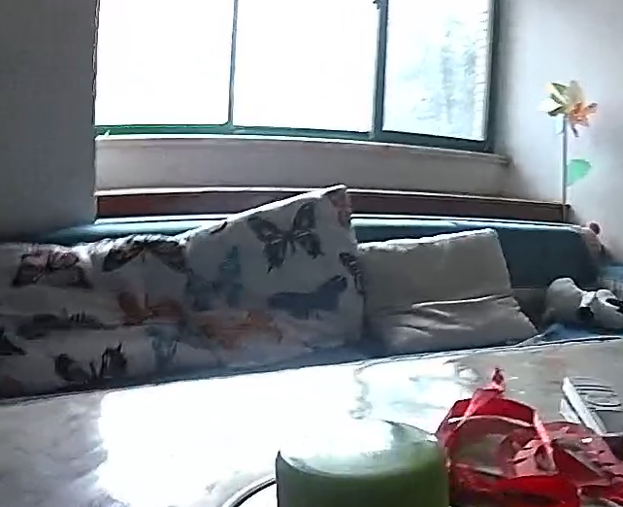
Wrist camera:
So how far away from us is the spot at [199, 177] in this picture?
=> 2762 mm
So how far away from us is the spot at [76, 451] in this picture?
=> 486 mm
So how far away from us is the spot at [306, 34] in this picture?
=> 3017 mm
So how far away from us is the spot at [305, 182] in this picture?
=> 2930 mm
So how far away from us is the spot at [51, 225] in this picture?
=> 1990 mm
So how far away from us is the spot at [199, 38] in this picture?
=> 2854 mm
